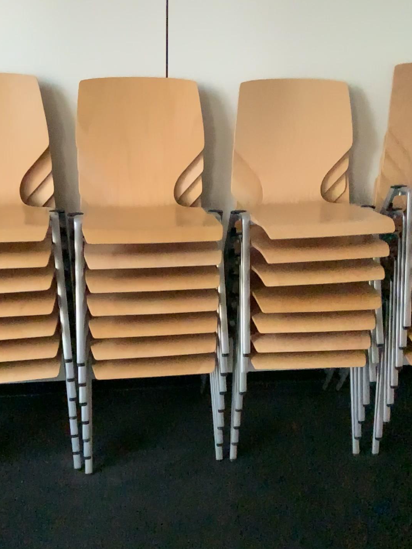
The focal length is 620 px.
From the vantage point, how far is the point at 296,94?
7.30 feet

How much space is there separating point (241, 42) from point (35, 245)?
1.02 m

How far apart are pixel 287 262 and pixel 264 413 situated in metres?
0.87

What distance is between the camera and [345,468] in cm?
226

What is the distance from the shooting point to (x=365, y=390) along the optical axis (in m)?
2.36

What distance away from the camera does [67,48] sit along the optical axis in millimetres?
2121

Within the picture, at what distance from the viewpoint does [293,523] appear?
6.54 ft

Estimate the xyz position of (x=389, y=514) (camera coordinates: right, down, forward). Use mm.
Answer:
(620, 813, 2048)

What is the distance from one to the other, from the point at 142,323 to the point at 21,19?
1082 millimetres

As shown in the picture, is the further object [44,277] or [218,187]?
[218,187]

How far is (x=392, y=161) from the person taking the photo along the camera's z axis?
7.48ft

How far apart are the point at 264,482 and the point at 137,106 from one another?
1396 millimetres

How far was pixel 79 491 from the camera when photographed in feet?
6.89

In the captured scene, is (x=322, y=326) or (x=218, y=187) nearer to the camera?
(x=322, y=326)

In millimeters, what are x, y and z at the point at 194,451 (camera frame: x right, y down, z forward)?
(-42, 676, 2327)

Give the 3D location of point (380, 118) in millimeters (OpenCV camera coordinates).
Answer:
(649, -582, 2320)

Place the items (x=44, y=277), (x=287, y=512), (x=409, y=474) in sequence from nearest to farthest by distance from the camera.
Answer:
(x=44, y=277) → (x=287, y=512) → (x=409, y=474)

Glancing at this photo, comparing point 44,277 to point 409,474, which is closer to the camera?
point 44,277

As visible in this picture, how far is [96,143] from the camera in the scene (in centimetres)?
214

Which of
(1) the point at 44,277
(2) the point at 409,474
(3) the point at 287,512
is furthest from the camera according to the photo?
(2) the point at 409,474

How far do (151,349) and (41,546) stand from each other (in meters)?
0.69

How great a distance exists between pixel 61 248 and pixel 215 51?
90 cm

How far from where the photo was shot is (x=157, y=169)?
2.18m
